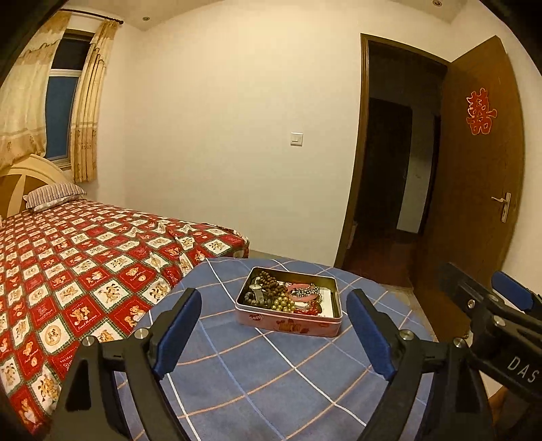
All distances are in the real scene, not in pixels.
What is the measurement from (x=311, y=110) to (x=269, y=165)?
0.535 m

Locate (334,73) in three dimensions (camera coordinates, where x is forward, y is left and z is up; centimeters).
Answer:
(116.1, -45.5, 118.9)

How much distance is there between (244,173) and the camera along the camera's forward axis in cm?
158.3

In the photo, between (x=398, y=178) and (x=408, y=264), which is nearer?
(x=408, y=264)

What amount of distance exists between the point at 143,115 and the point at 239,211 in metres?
1.503

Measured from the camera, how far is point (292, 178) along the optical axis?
151.1 centimetres

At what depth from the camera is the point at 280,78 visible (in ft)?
4.158

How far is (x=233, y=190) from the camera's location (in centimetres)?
165.0

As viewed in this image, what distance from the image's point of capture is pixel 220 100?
1424 millimetres

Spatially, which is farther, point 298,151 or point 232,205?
point 232,205

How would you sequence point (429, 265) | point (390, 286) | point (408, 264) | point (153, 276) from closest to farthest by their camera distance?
1. point (153, 276)
2. point (429, 265)
3. point (390, 286)
4. point (408, 264)

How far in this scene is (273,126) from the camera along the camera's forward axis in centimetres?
141.6

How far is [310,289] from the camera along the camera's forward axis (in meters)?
0.450

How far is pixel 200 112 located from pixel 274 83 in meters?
0.670

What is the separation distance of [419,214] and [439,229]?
70.97 inches

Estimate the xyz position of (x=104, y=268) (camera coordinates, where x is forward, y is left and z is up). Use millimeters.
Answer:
(424, 459, -95)

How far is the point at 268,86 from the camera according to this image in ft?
4.308
